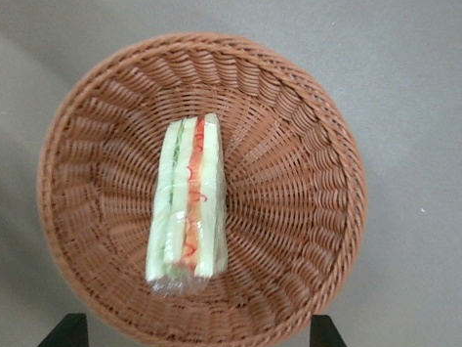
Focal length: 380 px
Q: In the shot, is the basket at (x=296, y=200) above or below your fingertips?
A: above
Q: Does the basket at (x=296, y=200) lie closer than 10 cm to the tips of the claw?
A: no
